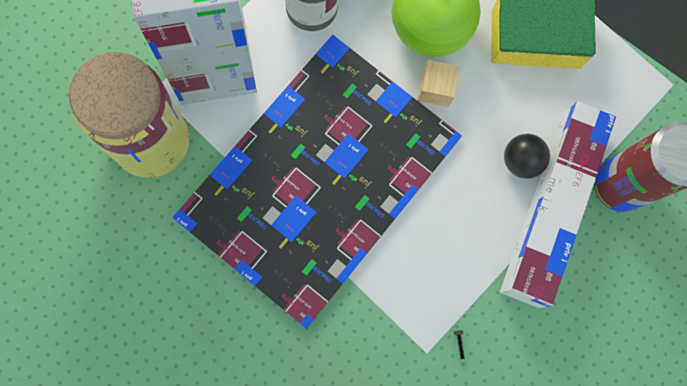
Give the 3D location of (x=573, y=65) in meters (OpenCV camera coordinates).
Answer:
(0.225, -0.125, 0.750)

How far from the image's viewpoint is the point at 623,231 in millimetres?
732

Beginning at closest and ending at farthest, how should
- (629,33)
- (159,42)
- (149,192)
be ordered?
1. (159,42)
2. (149,192)
3. (629,33)

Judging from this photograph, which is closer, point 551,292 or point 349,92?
point 551,292

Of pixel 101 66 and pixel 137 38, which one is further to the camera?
pixel 137 38

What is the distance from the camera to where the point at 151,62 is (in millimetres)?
742

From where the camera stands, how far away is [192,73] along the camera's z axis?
0.660 m

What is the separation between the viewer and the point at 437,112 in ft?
2.445

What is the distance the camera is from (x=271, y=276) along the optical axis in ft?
2.292

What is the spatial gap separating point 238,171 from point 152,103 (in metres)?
0.148

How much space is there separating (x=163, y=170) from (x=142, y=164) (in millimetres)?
41

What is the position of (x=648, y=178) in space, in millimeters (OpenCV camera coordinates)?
(250, -12, 629)

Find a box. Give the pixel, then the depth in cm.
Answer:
[198,47], 60.6 cm

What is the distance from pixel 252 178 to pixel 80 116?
18.3cm

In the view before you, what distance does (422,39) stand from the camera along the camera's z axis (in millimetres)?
700

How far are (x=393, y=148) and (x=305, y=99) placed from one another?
96 mm

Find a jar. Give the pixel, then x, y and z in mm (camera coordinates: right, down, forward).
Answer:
(129, 113), at (-163, -60, 581)

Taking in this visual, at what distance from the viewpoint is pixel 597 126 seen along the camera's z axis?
704mm

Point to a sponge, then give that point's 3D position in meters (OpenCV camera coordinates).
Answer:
[544,33], at (0.189, -0.151, 0.723)

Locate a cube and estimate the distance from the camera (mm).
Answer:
(438,83), 718 mm

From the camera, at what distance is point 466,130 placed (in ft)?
2.438
